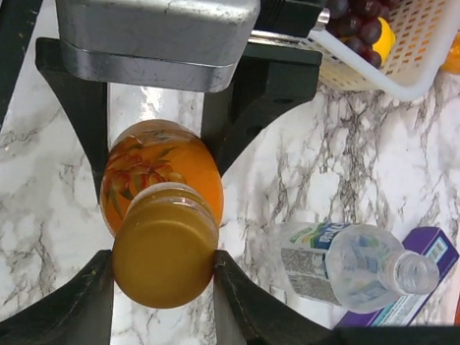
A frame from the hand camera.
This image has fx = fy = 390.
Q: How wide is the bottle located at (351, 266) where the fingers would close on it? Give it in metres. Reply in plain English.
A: For the bottle located at (351, 266), the width is 0.068 m.
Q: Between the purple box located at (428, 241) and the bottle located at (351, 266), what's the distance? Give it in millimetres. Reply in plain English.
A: Measured in 3D, the distance from the purple box located at (428, 241) to the bottle located at (351, 266) is 248 mm.
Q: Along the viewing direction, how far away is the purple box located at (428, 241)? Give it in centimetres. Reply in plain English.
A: The depth of the purple box located at (428, 241) is 46.7 cm.
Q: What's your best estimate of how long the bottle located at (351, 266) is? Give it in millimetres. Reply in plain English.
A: From one end to the other, the bottle located at (351, 266) is roughly 127 mm.
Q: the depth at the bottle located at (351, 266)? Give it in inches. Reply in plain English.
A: Measured from the camera, the bottle located at (351, 266) is 11.4 in away.
